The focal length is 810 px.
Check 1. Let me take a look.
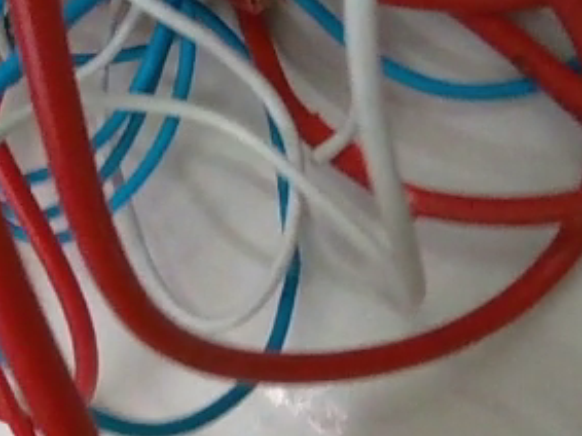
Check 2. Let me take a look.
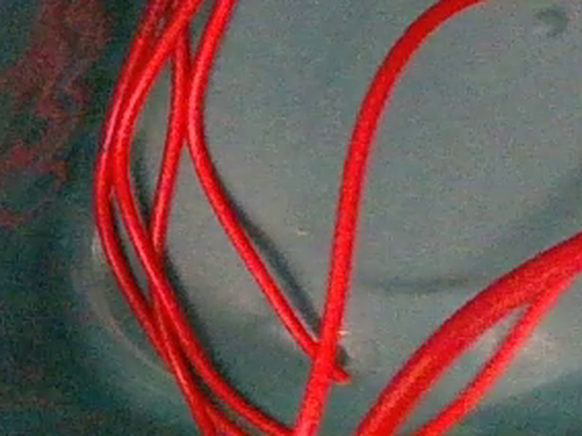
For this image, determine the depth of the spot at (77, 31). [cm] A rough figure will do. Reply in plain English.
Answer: Depth: 13 centimetres.
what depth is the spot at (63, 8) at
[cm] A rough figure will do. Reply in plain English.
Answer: Roughly 12 centimetres from the viewpoint.
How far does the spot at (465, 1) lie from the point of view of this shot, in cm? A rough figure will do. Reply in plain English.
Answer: The spot at (465, 1) sits about 15 centimetres away.
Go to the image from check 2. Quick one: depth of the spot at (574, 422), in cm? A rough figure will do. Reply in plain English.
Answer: It's about 18 centimetres away.
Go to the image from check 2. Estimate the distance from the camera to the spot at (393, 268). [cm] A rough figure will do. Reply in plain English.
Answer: Roughly 17 centimetres.
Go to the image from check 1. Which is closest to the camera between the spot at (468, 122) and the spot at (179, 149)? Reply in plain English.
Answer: The nearer one is the spot at (468, 122).
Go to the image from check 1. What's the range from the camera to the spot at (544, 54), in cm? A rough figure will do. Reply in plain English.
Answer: That's 9 centimetres.
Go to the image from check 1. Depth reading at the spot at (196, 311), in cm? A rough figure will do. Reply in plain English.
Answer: It's 12 centimetres away.
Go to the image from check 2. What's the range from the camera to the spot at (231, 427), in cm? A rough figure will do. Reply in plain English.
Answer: I'd estimate 19 centimetres.
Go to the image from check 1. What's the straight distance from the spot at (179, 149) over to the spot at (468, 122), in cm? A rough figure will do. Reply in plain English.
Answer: ~4 centimetres
